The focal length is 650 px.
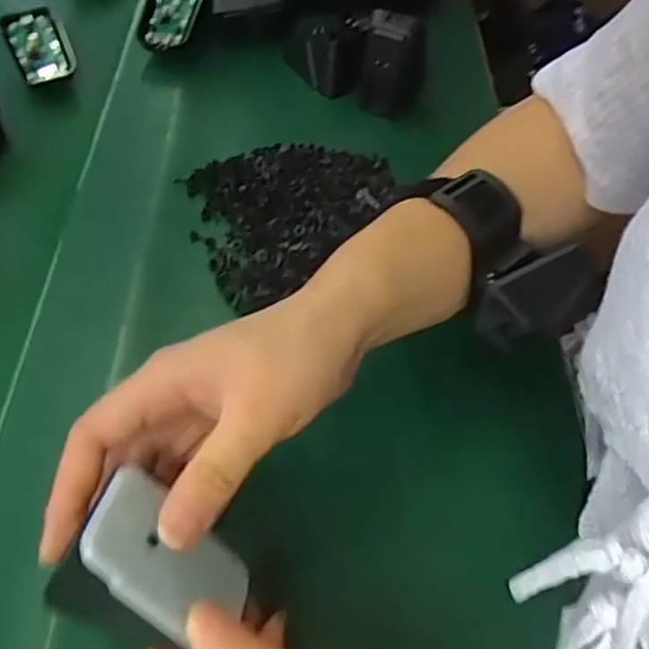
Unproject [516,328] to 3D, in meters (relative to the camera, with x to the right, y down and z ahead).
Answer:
(0.085, 0.002, 0.296)

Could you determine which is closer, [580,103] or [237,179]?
[580,103]

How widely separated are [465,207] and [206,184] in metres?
0.191

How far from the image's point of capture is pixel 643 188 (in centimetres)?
32.0

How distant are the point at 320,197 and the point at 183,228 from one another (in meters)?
0.090

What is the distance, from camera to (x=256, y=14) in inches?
20.13

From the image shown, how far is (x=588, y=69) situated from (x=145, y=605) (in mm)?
299

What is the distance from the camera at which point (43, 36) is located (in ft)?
1.584

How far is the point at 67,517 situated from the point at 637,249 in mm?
220

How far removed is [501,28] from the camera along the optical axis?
87.6 cm

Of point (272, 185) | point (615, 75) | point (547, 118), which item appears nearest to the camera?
point (615, 75)

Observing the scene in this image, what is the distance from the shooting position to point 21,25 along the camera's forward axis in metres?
0.482

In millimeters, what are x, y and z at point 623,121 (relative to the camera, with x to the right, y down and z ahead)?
(135, -92, 304)

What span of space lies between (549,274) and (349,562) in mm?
167

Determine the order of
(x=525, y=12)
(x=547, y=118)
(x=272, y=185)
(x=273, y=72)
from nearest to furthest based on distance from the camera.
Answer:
(x=547, y=118)
(x=272, y=185)
(x=273, y=72)
(x=525, y=12)

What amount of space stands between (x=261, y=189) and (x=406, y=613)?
0.259 m

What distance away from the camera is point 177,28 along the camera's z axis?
499 millimetres

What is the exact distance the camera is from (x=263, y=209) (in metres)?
0.410

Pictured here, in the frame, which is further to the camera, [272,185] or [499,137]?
[272,185]

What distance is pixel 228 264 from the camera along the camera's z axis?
393 mm

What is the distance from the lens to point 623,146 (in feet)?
1.016

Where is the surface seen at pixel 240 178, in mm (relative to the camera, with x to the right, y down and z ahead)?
(-55, -96, 424)

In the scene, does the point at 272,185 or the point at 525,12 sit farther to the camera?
the point at 525,12
